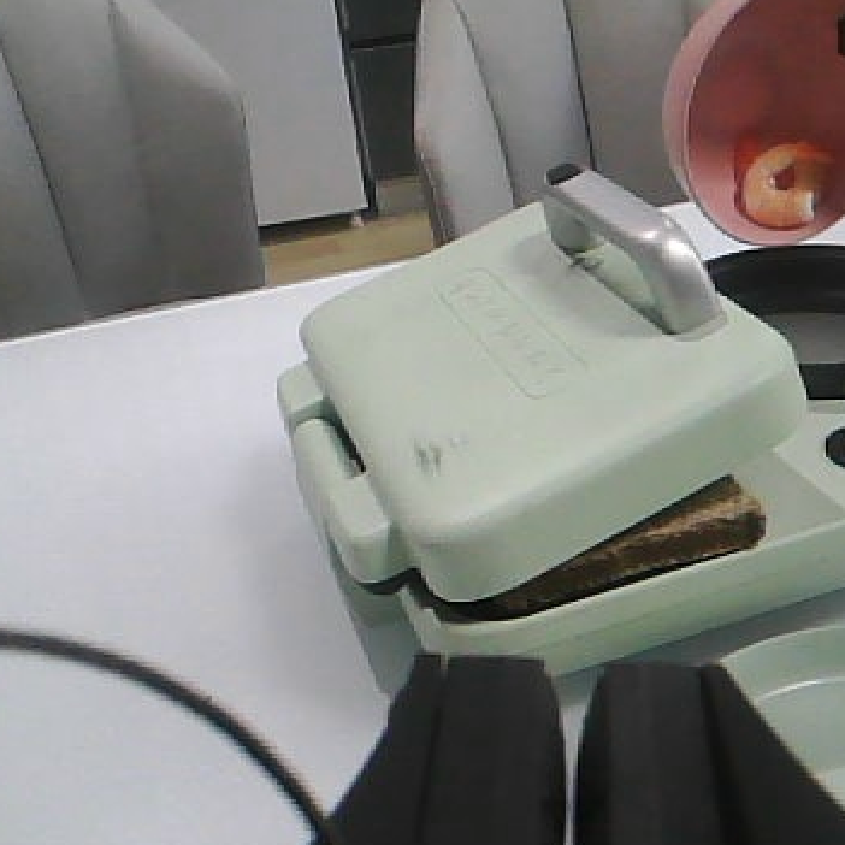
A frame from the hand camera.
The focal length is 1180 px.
Would the shrimp at (781, 179) make it through a 0.022 m-wide passage? (yes/no)

no

The pink bowl at (759, 71) is how far from the camera, in meters? A rough figure will do. Number only.

0.60

